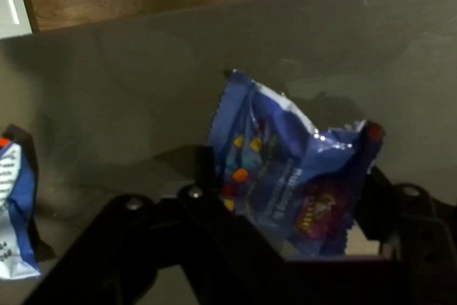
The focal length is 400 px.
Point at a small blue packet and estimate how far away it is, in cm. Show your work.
Location: (292, 168)
Endpoints: (208, 138), (359, 197)
Span in pixels = √((359 - 208)² + (197 - 138)²) = 162 px
Real span ≈ 5.5 cm
Distance from the camera = focal length × real span / span in pixels = 400 × 5.5 / 162 = 13.6 cm
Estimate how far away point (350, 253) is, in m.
0.171
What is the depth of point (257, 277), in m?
0.081
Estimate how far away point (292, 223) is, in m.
0.136
